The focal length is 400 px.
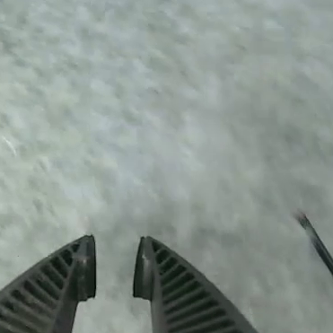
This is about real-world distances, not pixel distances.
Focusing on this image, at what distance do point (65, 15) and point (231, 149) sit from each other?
4.19 inches

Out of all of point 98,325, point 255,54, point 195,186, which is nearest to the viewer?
point 98,325

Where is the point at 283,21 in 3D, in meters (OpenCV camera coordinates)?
(0.062, -0.078, 0.229)

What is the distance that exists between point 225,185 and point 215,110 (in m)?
0.039

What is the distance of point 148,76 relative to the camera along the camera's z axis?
0.204m

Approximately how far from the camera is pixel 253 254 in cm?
19.5

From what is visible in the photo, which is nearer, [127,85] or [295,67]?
[127,85]

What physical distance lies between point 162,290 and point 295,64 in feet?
0.537

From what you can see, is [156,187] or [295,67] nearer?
[156,187]

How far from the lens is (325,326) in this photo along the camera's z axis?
19.5cm

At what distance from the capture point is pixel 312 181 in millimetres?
210

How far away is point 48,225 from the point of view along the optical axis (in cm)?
17.7

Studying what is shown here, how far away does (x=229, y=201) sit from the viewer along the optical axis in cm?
19.8

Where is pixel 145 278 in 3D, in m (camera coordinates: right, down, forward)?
(-0.006, 0.032, 0.114)

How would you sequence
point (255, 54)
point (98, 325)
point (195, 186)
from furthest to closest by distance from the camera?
point (255, 54) > point (195, 186) > point (98, 325)

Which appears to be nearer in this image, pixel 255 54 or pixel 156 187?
pixel 156 187

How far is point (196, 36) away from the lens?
0.707ft

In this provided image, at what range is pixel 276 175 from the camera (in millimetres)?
207

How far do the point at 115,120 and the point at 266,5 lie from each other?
10.6 cm

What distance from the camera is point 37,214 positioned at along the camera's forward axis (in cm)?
17.7

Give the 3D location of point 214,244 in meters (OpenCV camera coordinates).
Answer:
(0.022, 0.037, 0.192)

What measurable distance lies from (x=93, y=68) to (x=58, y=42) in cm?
2.2

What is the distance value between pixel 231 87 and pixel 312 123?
46mm
